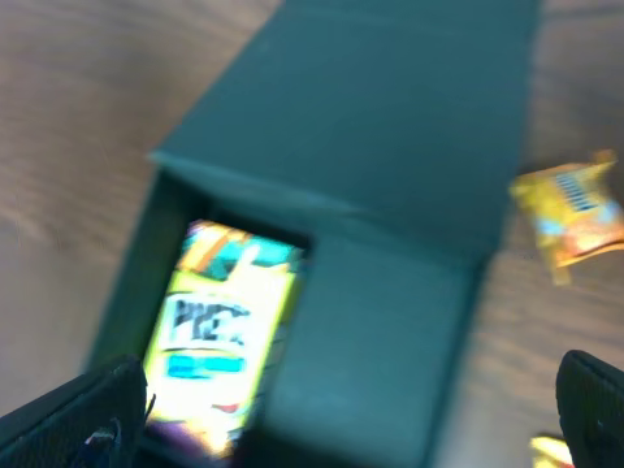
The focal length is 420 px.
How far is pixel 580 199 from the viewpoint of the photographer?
236mm

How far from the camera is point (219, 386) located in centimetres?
26.5

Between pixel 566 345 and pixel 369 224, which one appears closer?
pixel 369 224

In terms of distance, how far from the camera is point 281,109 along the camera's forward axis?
0.27 metres

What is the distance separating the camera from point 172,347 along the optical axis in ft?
0.91

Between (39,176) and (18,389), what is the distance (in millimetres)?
170

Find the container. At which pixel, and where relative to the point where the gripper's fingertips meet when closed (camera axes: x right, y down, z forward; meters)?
(375, 324), offset (0.036, 0.026, 0.188)

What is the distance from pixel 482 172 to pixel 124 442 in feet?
0.67

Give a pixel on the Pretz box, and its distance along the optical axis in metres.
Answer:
(225, 324), 0.273 metres

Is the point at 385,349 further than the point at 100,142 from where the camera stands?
No

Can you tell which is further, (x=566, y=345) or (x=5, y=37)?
(x=5, y=37)

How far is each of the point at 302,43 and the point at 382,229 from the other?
16.8 centimetres

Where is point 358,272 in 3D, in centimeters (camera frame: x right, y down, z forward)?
(3.3, 2.6, 29.1)

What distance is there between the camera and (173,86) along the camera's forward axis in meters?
0.35

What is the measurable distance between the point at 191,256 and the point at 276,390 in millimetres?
108

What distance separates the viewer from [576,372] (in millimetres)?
83

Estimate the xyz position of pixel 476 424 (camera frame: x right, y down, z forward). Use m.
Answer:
(0.104, 0.120, 0.258)

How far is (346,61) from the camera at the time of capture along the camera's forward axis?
292mm

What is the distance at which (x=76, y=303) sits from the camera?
340 mm
